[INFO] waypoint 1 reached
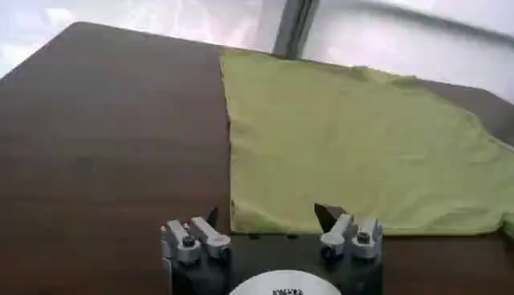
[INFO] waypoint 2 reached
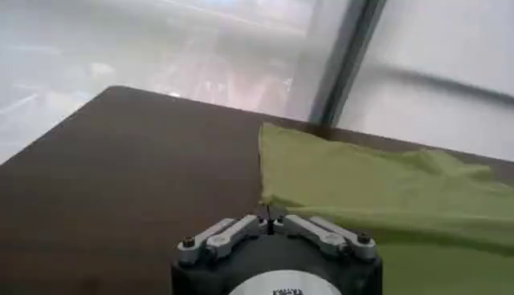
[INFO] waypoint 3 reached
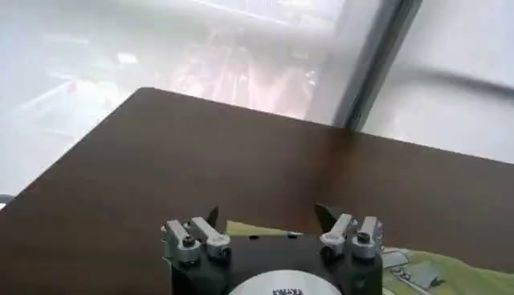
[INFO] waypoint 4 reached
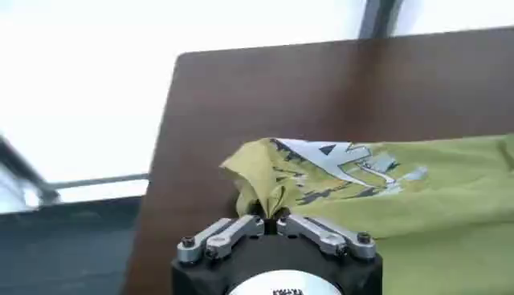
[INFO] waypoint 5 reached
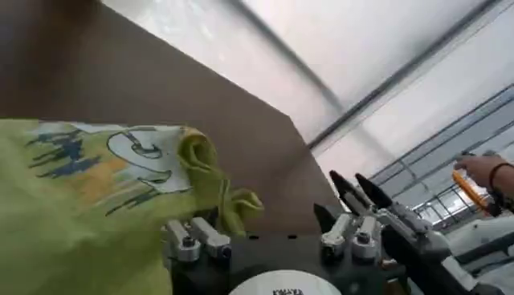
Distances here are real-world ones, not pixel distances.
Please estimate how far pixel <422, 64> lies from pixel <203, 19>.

92.6 cm

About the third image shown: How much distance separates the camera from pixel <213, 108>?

57.2 cm

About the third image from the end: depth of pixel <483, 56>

69.8 cm

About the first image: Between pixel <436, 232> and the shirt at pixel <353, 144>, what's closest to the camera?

pixel <436, 232>

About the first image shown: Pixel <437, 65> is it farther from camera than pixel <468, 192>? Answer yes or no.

yes

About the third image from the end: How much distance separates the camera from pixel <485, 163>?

63.8 cm

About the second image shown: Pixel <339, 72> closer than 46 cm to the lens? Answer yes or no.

no

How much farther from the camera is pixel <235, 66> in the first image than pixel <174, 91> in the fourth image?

8.4 cm

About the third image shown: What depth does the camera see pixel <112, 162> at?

36.0 cm

